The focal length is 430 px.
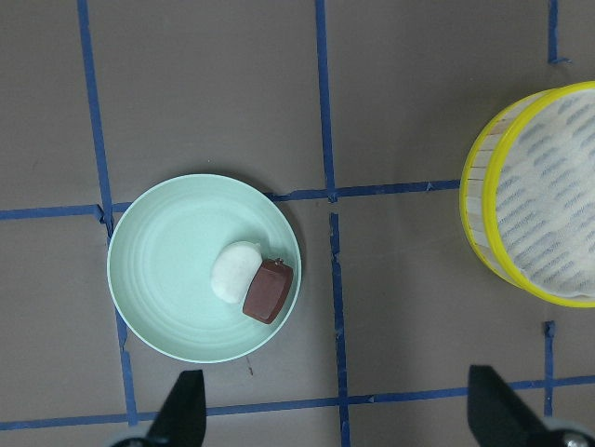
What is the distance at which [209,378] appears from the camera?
49.0 cm

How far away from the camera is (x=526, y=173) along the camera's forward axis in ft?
1.450

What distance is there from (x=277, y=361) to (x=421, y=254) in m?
0.202

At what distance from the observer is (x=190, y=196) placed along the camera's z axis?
0.456m

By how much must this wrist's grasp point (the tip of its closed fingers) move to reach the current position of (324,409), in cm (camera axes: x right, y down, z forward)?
(1.6, 15.5, 33.9)

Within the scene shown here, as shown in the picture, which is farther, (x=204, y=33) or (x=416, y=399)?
(x=416, y=399)

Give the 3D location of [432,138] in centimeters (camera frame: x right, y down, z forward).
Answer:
(14.3, -9.4, 46.5)

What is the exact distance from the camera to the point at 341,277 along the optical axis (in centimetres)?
48.1

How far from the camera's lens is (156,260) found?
466 mm

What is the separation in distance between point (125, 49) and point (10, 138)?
6.03 inches

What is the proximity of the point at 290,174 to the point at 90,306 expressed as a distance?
10.41 inches

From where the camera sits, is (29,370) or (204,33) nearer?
(204,33)

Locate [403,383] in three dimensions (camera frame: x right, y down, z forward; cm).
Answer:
(12.0, 18.2, 49.8)

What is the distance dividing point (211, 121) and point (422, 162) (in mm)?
230

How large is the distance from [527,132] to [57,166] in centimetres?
48.8

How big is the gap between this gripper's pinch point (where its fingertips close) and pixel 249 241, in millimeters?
319

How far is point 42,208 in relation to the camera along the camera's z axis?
1.512 feet

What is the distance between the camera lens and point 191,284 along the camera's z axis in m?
0.472

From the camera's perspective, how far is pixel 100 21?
1.446ft

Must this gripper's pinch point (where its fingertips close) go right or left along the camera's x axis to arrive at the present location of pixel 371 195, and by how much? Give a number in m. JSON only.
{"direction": "right", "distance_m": 0.066}

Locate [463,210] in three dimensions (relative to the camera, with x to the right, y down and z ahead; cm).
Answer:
(17.6, -1.5, 46.5)

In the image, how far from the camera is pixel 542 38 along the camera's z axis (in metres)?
0.456

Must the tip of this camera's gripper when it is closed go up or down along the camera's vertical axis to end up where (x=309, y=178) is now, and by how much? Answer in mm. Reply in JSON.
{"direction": "up", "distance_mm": 108}

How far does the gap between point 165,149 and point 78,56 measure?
12.7cm
